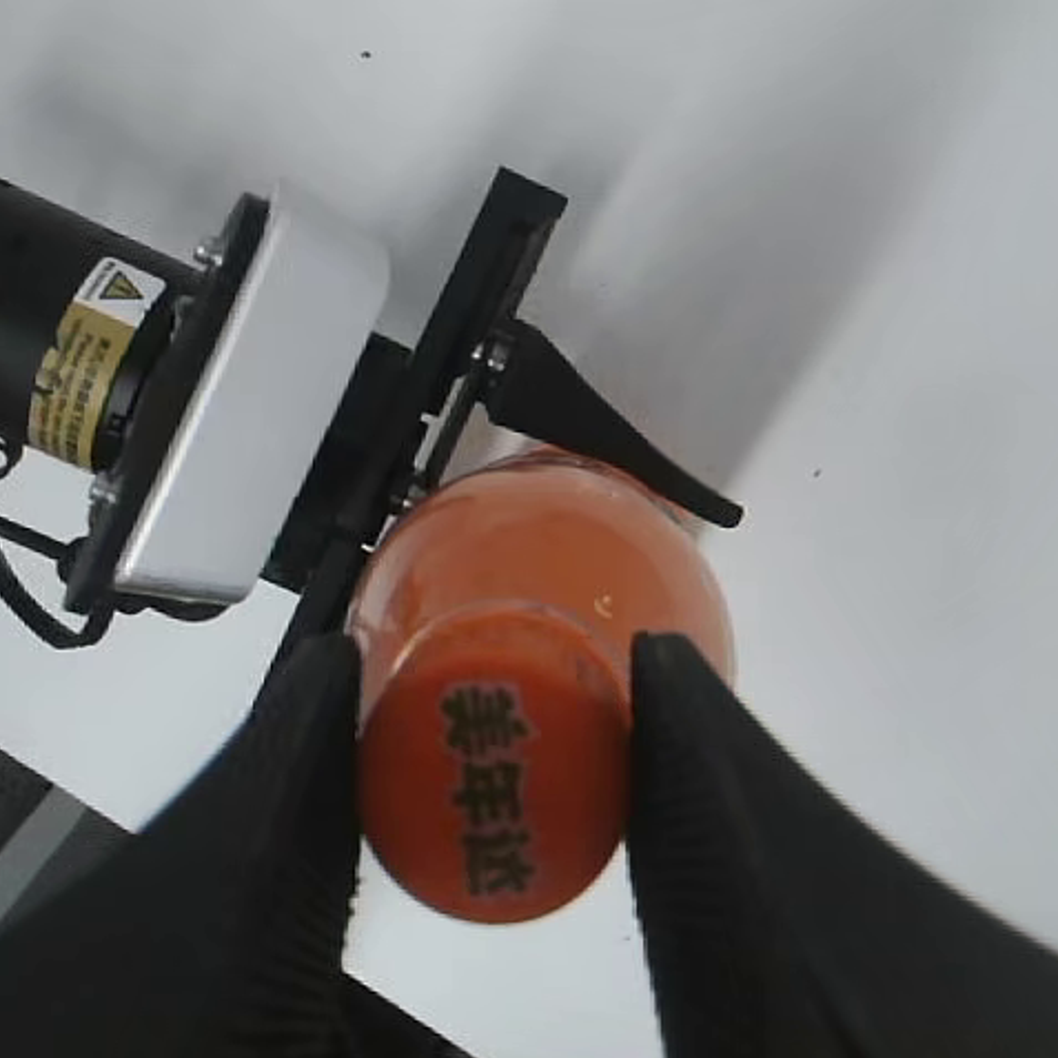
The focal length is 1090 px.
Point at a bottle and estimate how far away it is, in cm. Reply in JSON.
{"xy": [502, 599], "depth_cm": 13.0}
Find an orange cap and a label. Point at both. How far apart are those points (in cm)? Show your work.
Orange cap: at (493, 748), depth ≈ 11.4 cm
Label: at (109, 309), depth ≈ 24.6 cm
Difference in the image plane ≈ 11.1 cm
Depth difference = 24.6 - 11.4 = 13.2 cm
Distance = sqrt(difference in the image plane^2 + depth difference^2) = sqrt(11.1^2 + 13.2^2) = 17.2 cm
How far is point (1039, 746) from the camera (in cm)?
33.8
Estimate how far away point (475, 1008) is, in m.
0.369
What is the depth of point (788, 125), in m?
0.330
